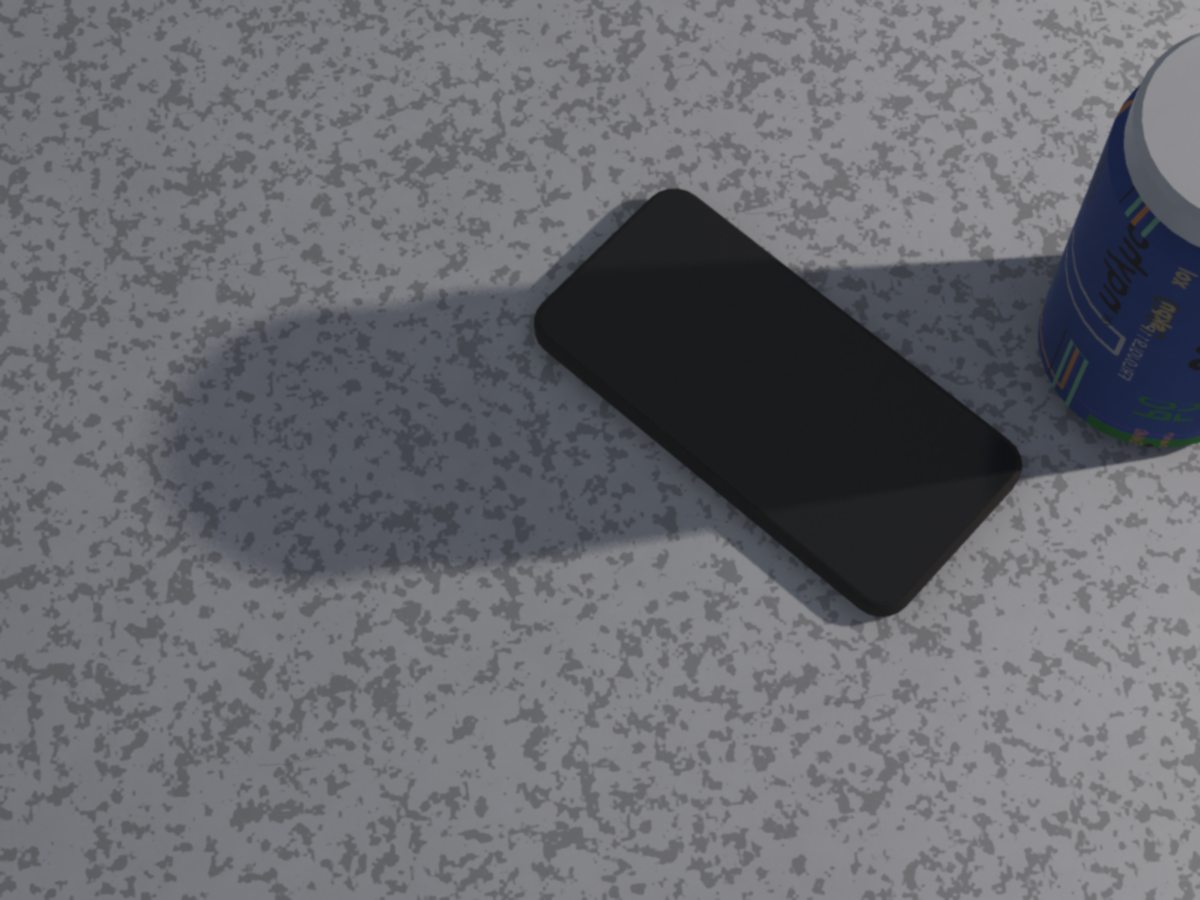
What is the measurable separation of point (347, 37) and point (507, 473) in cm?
16.7

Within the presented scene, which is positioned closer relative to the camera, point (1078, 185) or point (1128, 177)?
point (1128, 177)

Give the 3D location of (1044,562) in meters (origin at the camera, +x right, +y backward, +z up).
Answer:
(0.133, -0.694, -0.034)

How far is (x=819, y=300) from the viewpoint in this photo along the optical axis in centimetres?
72.0

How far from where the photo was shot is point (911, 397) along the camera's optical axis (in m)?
0.71

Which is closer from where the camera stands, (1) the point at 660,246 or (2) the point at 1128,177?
(2) the point at 1128,177

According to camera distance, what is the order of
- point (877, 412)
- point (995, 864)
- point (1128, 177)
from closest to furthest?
1. point (1128, 177)
2. point (995, 864)
3. point (877, 412)

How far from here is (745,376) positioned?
0.71m

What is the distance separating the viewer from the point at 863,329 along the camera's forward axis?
2.349 feet

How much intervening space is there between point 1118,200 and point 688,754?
19.9cm

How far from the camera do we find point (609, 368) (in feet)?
2.33

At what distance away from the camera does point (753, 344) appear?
713mm

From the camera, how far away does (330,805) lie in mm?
663

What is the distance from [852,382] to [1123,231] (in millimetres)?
116

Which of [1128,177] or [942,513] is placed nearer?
[1128,177]

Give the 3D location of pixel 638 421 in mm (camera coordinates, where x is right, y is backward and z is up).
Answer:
(12, -705, 9)

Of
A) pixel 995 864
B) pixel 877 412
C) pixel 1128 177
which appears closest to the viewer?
pixel 1128 177

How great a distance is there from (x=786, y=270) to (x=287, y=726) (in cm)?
20.9

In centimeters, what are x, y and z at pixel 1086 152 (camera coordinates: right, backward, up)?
(15.8, -75.1, 9.7)

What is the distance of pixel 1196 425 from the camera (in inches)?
27.12

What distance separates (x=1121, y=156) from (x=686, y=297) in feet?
0.51

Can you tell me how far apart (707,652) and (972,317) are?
140 millimetres

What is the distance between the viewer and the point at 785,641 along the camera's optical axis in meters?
0.68
